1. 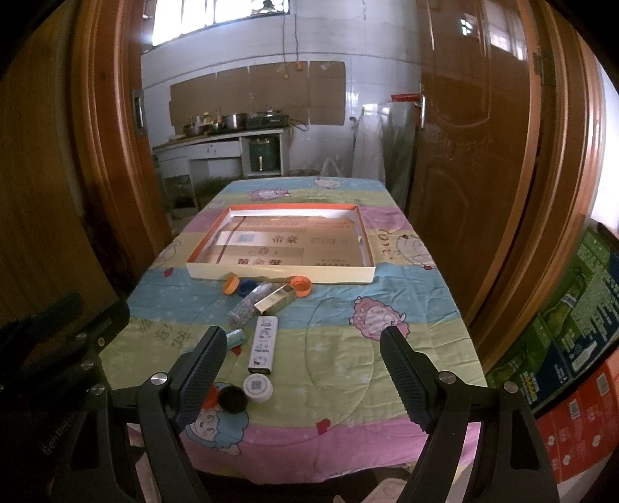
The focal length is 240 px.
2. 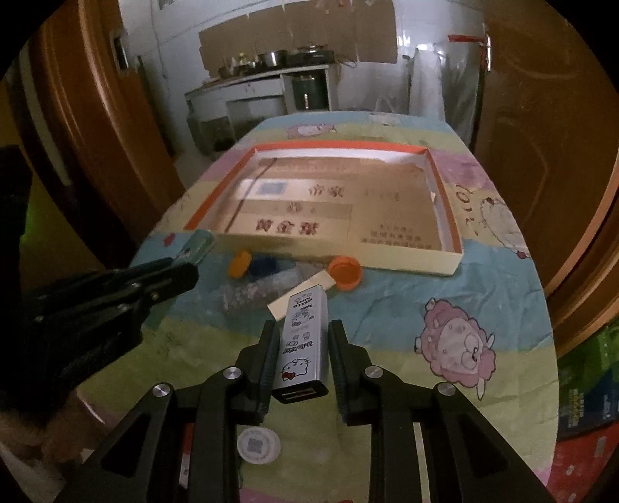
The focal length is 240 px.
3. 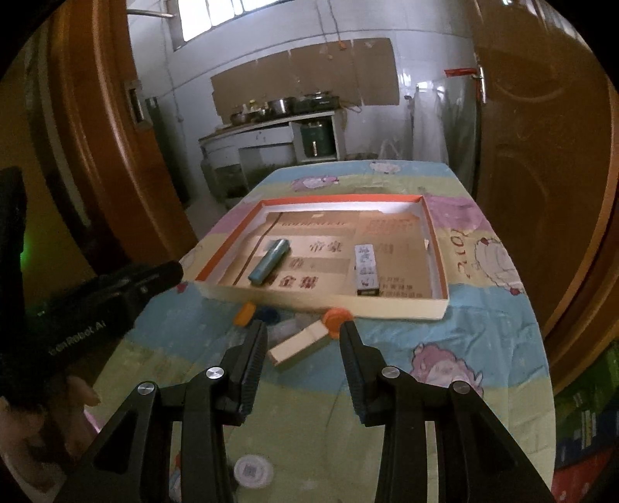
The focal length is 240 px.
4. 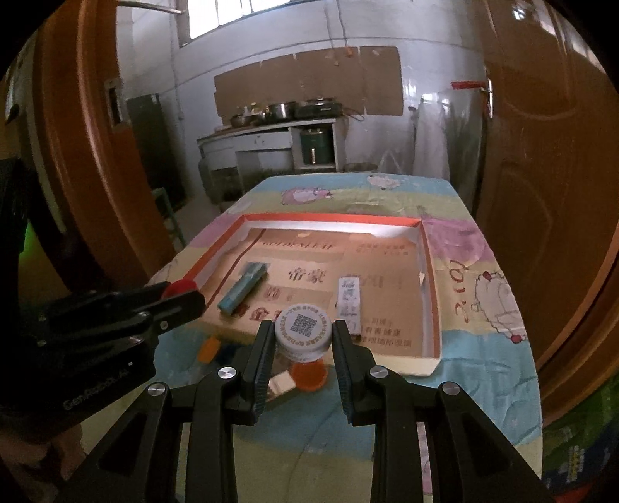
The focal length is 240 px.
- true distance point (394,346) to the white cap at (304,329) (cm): 13.2
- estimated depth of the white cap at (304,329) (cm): 11.5
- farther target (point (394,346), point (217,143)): point (217,143)
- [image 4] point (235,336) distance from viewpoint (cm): 21.5
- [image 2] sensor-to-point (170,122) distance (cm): 211.8
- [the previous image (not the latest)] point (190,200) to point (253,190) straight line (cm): 256.6
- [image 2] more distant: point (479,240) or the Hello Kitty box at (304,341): point (479,240)
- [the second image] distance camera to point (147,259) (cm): 27.8
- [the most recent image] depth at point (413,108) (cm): 152.7
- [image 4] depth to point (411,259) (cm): 29.2
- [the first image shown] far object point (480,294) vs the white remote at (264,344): point (480,294)
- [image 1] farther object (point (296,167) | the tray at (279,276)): point (296,167)
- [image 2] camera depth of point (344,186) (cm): 30.5
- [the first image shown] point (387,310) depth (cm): 30.9
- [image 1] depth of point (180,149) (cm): 165.9
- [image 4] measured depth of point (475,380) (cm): 15.7
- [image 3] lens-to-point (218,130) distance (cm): 178.6
